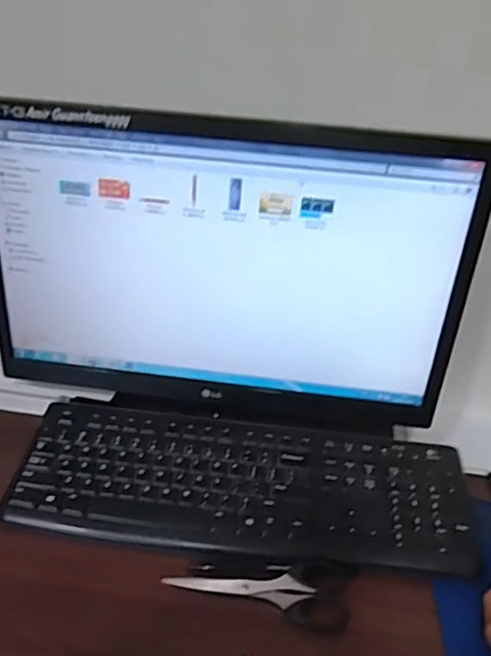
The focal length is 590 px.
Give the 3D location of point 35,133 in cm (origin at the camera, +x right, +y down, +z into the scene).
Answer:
(-17.6, -16.2, 49.8)

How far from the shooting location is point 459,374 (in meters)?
0.684

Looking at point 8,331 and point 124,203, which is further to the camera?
point 8,331

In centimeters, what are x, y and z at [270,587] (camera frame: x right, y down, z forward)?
(2.2, 22.4, 50.3)

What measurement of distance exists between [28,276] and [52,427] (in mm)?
165

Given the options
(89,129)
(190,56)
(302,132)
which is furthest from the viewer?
(190,56)

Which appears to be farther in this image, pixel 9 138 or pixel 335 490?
pixel 335 490

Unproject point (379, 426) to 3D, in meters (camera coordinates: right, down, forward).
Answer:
(0.176, 0.130, 0.776)

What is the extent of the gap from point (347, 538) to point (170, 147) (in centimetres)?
37.8

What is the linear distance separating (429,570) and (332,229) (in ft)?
1.021

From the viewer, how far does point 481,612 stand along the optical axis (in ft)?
1.599

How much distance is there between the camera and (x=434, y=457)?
2.030 feet

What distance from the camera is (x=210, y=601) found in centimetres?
49.1

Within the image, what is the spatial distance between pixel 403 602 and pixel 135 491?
0.262 metres

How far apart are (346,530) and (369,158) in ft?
1.080

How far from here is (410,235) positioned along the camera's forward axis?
20.15 inches

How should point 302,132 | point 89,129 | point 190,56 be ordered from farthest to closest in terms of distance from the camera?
point 190,56, point 302,132, point 89,129

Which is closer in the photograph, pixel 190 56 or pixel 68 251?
pixel 68 251

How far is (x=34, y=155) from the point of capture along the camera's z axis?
0.506 meters

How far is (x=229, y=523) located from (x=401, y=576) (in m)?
0.158

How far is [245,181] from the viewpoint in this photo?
50.3cm

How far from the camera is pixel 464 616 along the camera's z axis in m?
0.485

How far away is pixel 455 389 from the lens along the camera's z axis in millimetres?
688
